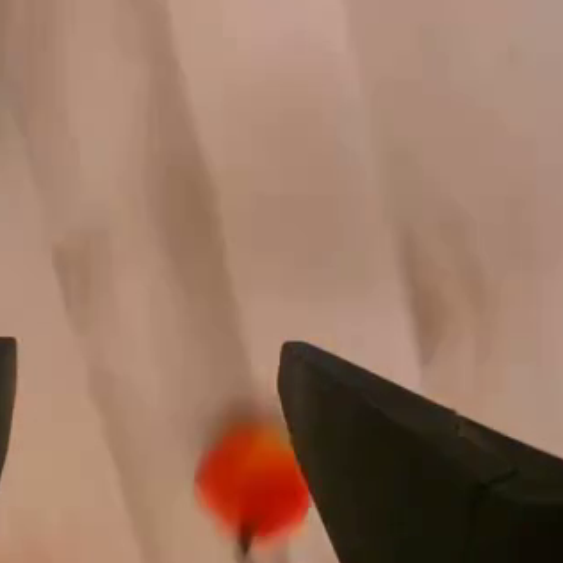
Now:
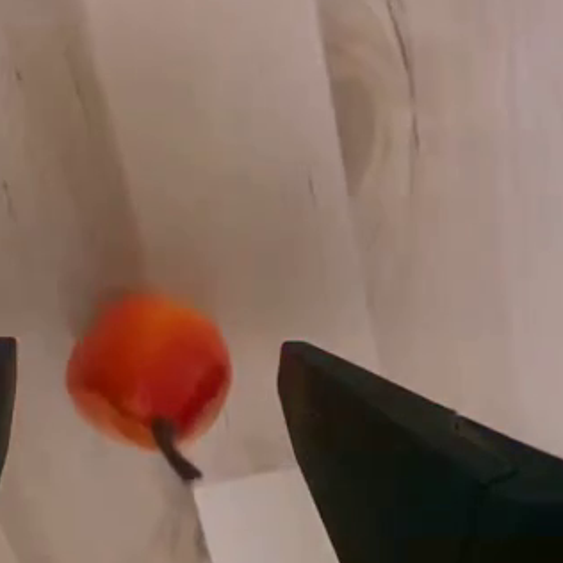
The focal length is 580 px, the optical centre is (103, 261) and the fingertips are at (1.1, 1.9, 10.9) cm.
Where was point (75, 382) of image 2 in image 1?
[198, 483]
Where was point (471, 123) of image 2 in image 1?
[534, 323]
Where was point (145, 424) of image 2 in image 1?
[237, 523]
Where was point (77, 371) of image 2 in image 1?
[200, 476]
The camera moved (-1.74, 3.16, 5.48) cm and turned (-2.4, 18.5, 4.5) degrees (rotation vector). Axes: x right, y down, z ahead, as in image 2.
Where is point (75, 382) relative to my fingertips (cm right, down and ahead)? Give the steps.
Same point in image 1: (198, 483)
Lens distortion: small
With the camera's turn undone = (198, 483) rotated by (2.4, -18.5, -4.5) degrees = (25, 454)
Shift in y = 454 − 382 = 72 px
Pixels from centre = 454 − 261 = 193 px
Depth = (focal length × move down − pixels from centre × move ahead) ÷ shift = (580 × 3.16 − 193 × 5.48) ÷ 72 = (1832.8 − 1057.64) ÷ 72 = 775.16 ÷ 72 = 10.8 cm
Right of the camera = (x − centre x) × depth ÷ focal length = (75 − 103) × 10.8 ÷ 580 = -0.5 cm
Down from the camera = (y − centre y) × depth ÷ focal length = (382 − 261) × 10.8 ÷ 580 = 2.3 cm
Offset = (right, down, depth) − fingertips = (-0.5, 2.3, 10.8) − (1.1, 1.9, 10.9) = (-1.6, 0.4, -0.1) cm
Between the fingers? yes
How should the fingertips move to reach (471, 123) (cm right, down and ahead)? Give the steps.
Same point in image 1: (534, 323)
Lens distortion: small
With the camera's turn undone = (534, 323) rotated by (2.4, -18.5, -4.5) degrees = (294, 269)
Shift in x = 294 − 471 = -177 px
Pixels from centre = 294 − 103 = 191 px
Depth = (focal length × move right − pixels from centre × move ahead) ÷ shift = (580 × (-1.74) − 191 × 5.48) ÷ (-177) = (-1009.2 − 1046.68) ÷ (-177) = -2055.88 ÷ (-177) = 11.6 cm
Right of the camera = (x − centre x) × depth ÷ focal length = (471 − 103) × 11.6 ÷ 580 = 7.4 cm
Down from the camera = (y − centre y) × depth ÷ focal length = (123 − 261) × 11.6 ÷ 580 = -2.8 cm
Offset = (right, down, depth) − fingertips = (7.4, -2.8, 11.6) − (1.1, 1.9, 10.9) = (6.3, -4.7, 0.7) cm
Between the fingers? no
